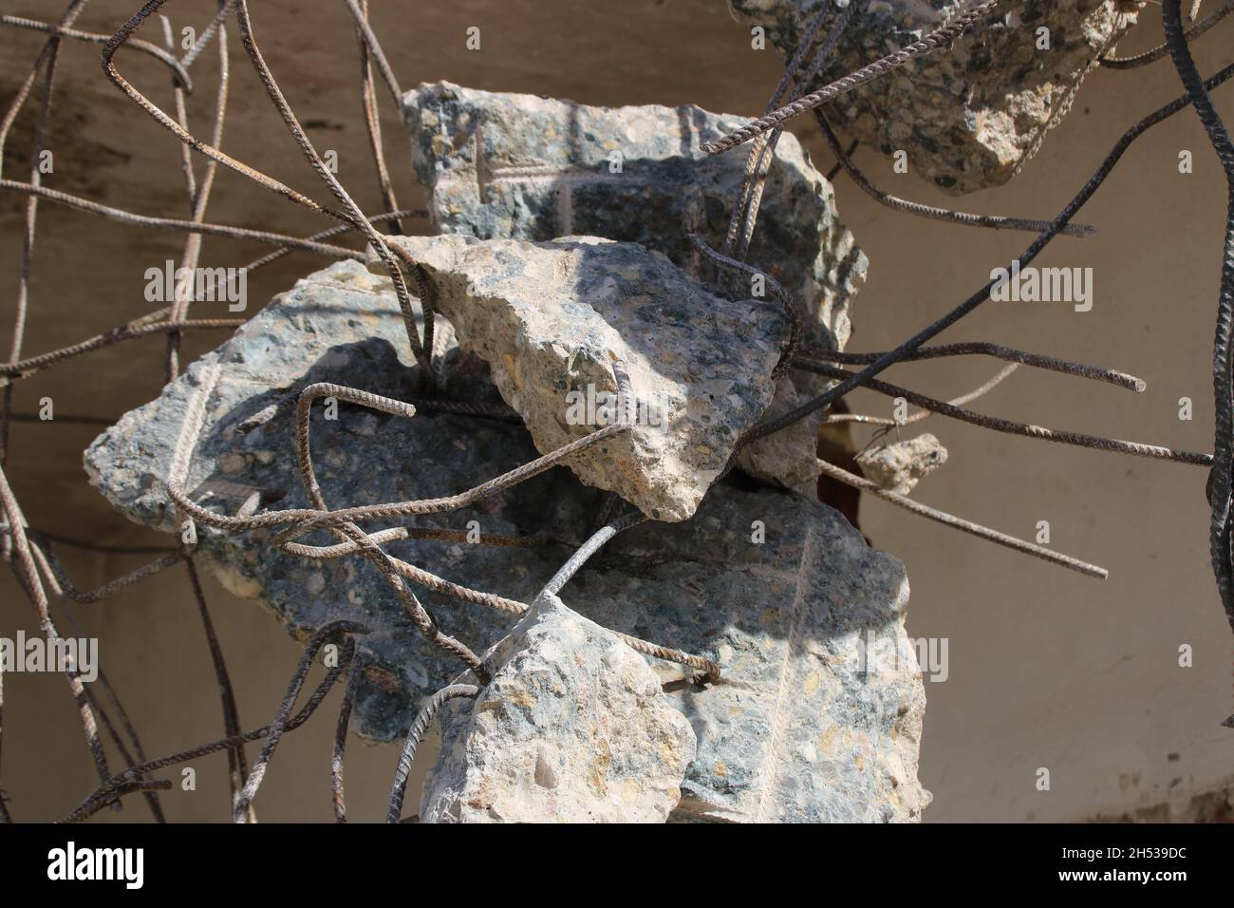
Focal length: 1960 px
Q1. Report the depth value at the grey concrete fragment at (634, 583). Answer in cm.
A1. 127

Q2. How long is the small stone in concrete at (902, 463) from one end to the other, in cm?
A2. 6

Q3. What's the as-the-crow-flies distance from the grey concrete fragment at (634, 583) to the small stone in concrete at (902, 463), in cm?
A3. 29

